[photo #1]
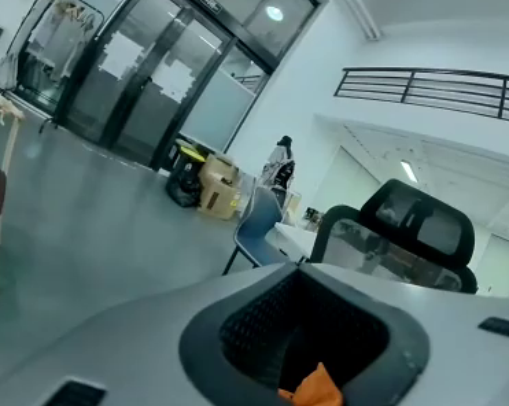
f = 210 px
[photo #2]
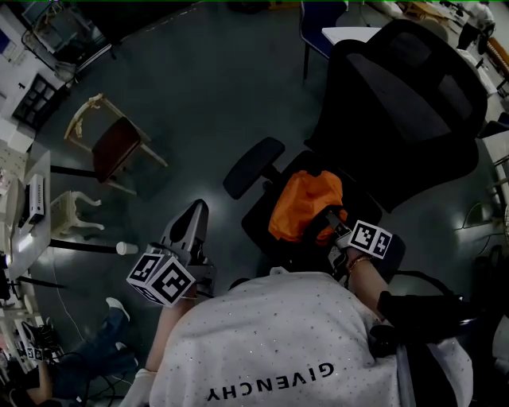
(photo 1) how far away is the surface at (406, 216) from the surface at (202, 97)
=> Somewhere around 3.14 metres.
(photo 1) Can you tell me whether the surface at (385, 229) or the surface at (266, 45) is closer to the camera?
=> The surface at (385, 229) is in front.
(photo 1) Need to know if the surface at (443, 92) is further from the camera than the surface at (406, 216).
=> yep
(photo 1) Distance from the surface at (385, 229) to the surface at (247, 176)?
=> Around 2.68 metres, point to point.
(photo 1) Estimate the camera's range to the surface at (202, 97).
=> The depth is 2.88 metres.
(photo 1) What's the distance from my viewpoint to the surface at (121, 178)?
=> About 2.28 metres.
